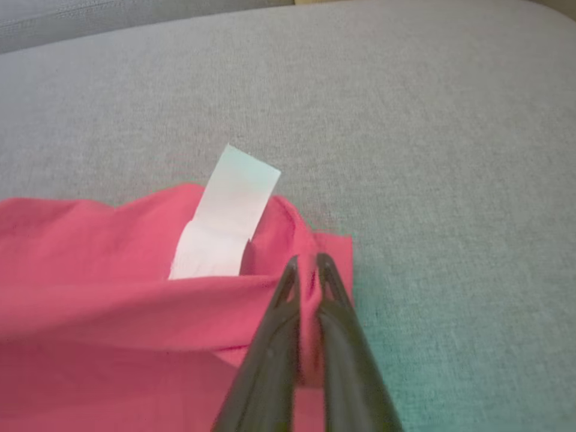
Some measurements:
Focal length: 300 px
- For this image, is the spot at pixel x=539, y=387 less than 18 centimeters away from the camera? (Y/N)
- Y
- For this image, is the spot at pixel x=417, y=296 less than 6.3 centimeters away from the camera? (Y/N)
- N
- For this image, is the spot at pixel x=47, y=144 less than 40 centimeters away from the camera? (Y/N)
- Y
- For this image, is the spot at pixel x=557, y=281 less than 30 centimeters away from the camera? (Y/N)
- Y
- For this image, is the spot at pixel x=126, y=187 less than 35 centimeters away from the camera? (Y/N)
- Y
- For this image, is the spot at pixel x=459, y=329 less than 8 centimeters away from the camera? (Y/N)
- N
